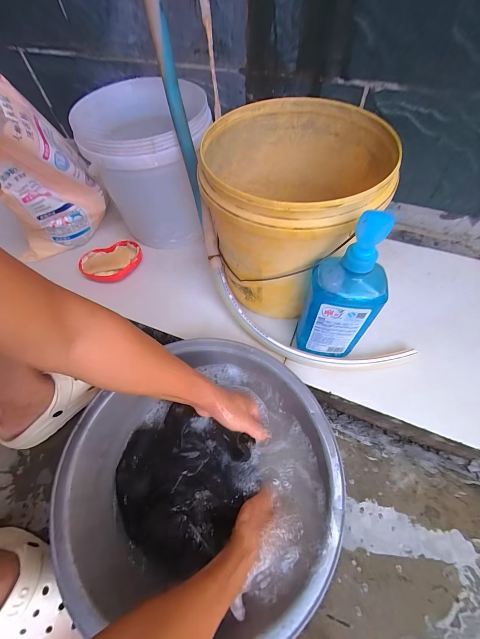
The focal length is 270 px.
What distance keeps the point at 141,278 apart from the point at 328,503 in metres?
0.583

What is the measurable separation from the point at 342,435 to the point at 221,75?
690 mm

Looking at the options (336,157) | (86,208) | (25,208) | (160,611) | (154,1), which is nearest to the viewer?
(160,611)

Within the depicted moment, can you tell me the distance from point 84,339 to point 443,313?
0.572 metres

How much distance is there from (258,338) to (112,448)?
287 mm

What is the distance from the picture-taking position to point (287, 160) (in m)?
0.472

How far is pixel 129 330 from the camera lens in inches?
11.57

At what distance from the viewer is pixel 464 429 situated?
0.402m

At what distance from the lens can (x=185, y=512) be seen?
1.217ft

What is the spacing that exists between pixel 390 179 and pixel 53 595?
62.5cm

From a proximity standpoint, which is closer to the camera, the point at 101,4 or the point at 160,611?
the point at 160,611

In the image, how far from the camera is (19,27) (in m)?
0.567

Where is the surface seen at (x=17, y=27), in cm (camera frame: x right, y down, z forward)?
(-46.7, -61.5, 56.7)

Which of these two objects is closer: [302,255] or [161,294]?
[302,255]

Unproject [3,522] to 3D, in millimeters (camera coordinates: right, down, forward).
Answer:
(-358, 308, 408)

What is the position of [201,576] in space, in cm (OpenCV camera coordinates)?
(-3.9, 26.1, 27.3)

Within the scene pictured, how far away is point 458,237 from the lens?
56.8 cm

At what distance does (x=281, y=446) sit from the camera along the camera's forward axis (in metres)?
0.391

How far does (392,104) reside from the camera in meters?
0.451

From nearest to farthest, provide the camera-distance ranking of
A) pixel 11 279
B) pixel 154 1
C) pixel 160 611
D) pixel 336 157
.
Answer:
pixel 11 279 → pixel 160 611 → pixel 154 1 → pixel 336 157

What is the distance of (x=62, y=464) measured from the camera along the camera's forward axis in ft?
1.166

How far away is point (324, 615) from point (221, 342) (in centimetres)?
38.3

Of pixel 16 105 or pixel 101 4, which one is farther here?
pixel 101 4
